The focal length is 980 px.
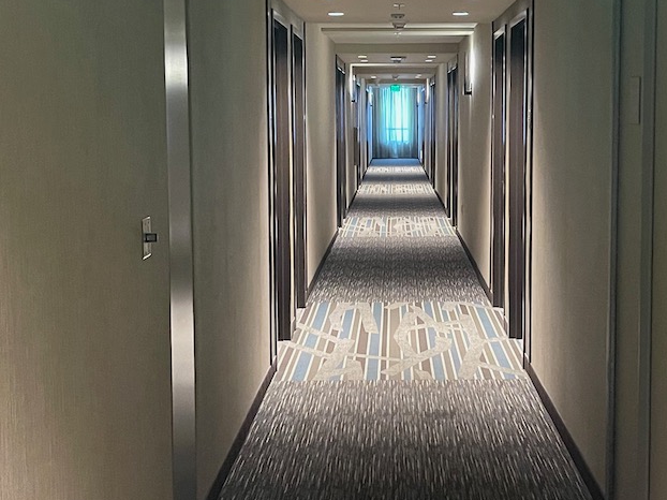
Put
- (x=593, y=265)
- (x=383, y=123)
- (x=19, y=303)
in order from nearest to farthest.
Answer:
1. (x=19, y=303)
2. (x=593, y=265)
3. (x=383, y=123)

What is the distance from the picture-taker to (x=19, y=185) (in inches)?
78.8

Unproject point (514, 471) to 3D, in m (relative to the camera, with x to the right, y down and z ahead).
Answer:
(0.81, 0.99, 4.35)

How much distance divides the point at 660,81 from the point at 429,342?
3.95 m

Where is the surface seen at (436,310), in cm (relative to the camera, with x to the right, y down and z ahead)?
(84, 48, 785)

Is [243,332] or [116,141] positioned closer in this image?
[116,141]

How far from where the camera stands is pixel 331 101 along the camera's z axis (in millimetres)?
11404

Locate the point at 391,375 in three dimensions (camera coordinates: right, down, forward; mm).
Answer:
(362, 754, 5954)

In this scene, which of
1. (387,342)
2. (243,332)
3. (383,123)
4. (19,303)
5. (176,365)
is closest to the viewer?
(19,303)

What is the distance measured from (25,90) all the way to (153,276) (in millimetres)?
1136

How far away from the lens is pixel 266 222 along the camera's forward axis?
227 inches

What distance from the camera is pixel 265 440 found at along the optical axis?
4.85m

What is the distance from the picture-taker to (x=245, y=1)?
5.05 m

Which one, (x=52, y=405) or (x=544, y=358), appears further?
(x=544, y=358)

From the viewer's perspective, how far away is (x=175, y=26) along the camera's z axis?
3.27 m

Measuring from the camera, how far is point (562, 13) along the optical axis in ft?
15.6

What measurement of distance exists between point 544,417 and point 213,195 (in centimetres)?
219

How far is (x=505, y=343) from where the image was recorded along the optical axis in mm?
6762

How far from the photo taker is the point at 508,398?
5.48 m

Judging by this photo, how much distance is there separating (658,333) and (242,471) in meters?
2.12

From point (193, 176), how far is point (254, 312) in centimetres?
176

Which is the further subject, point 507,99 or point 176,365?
point 507,99

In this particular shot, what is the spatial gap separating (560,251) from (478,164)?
15.5 ft
